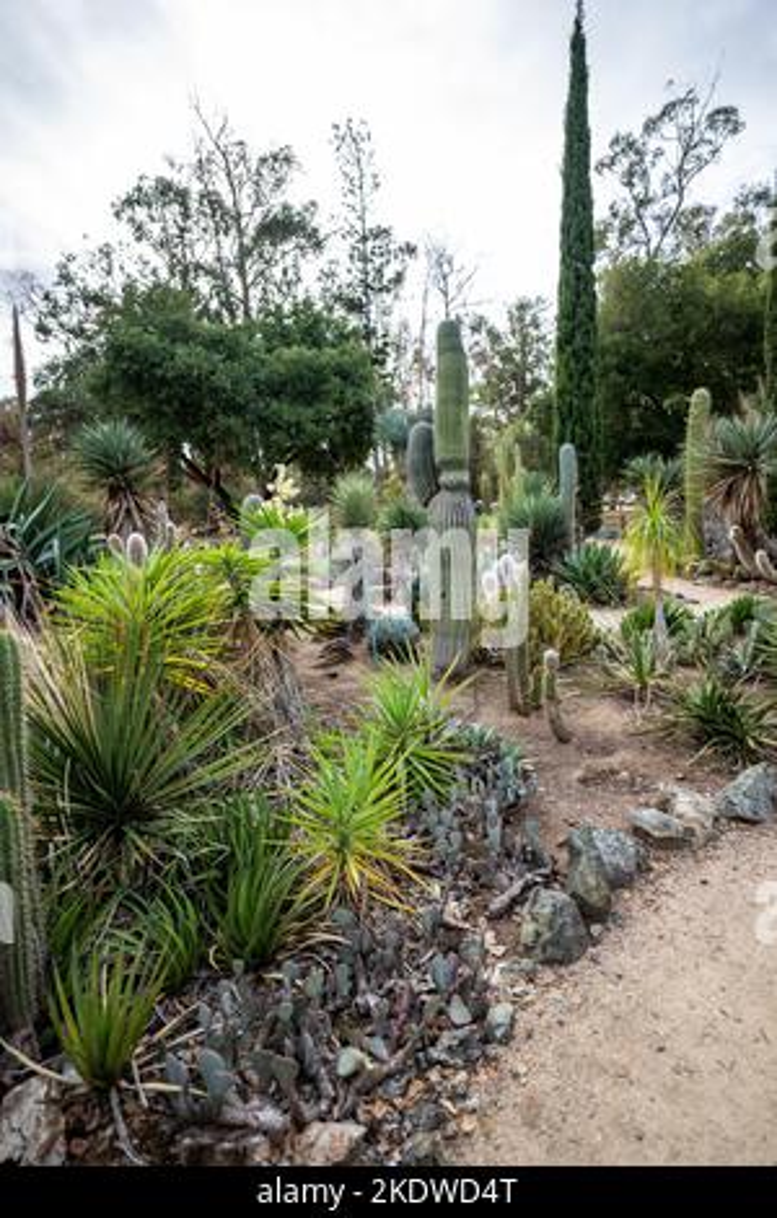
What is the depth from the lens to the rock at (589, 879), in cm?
254.9
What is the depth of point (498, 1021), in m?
2.054
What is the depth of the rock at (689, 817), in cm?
313.1
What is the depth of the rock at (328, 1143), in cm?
162.0
